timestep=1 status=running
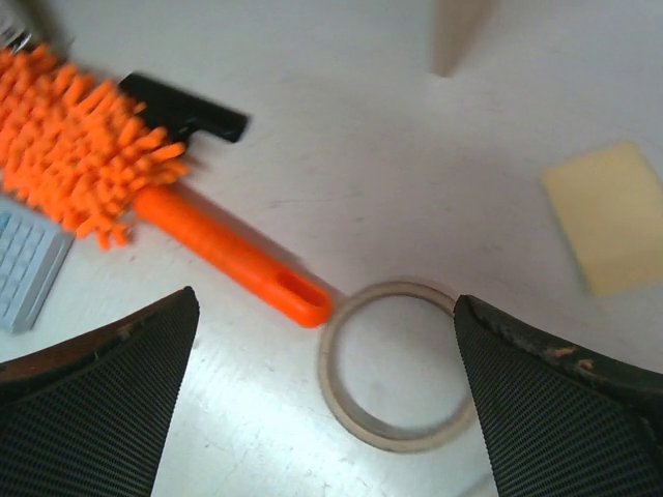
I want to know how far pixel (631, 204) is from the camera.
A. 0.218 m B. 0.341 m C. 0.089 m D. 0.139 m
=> A
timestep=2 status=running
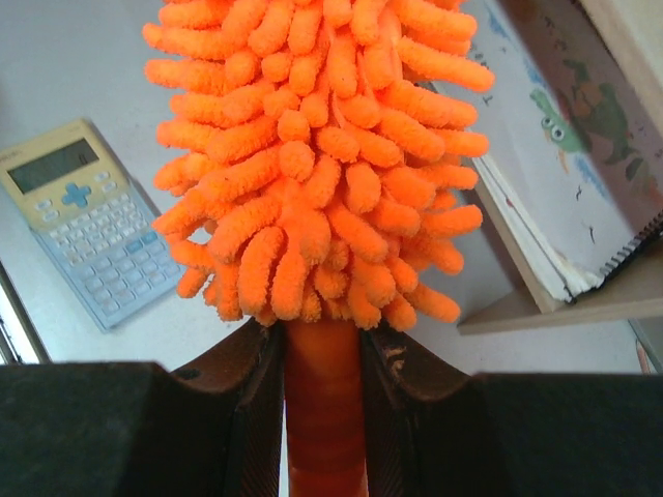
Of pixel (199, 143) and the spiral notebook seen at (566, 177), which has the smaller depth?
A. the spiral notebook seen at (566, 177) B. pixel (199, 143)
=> B
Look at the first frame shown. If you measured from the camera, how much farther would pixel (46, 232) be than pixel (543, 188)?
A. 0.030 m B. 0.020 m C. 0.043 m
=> C
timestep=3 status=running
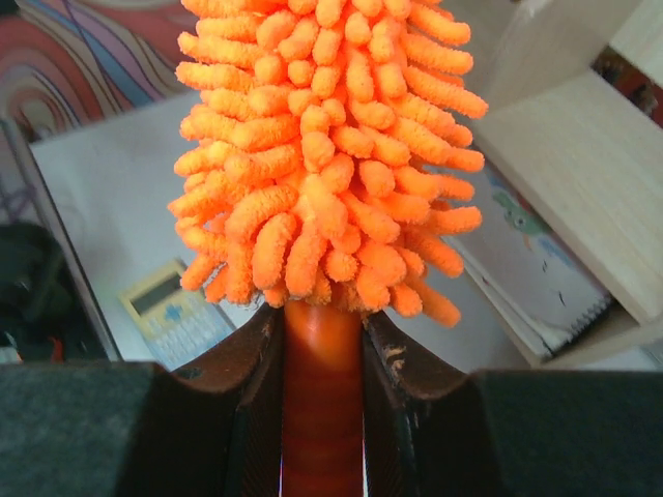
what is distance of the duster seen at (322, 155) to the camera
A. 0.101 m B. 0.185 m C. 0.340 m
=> A
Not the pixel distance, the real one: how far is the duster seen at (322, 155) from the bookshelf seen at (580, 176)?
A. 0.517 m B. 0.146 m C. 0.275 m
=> C
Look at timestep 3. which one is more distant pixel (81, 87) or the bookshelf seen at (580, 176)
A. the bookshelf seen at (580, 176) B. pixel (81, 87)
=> B
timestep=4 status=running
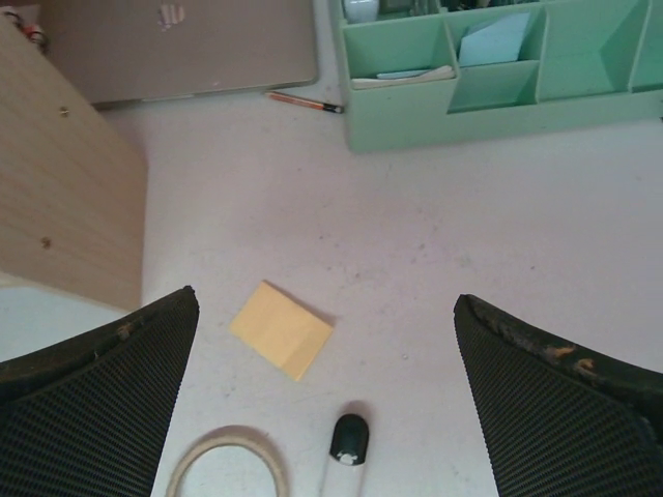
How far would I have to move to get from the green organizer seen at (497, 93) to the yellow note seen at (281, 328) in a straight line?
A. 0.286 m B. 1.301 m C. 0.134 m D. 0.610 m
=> A
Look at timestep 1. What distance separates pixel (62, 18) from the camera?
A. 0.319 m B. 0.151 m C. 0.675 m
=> A
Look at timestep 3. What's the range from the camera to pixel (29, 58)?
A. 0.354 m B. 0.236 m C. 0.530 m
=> C
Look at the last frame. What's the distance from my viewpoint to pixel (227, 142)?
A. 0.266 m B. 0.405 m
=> B
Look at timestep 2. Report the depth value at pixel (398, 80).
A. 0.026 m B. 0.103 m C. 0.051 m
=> B
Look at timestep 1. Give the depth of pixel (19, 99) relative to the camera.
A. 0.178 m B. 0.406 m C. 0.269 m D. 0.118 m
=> C
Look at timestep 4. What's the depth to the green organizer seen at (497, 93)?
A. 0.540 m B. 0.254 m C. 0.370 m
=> C
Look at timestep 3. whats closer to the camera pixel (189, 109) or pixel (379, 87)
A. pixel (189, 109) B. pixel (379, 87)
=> B
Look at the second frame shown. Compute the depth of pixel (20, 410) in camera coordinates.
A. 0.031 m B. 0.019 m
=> A
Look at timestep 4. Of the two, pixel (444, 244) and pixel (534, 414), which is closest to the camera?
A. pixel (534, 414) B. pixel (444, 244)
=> A
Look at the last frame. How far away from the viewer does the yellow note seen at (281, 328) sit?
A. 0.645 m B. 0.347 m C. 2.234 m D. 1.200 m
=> B
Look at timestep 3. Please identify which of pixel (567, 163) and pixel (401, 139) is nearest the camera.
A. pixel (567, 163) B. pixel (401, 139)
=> B
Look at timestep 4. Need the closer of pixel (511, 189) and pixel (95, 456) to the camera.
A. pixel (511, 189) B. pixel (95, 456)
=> B
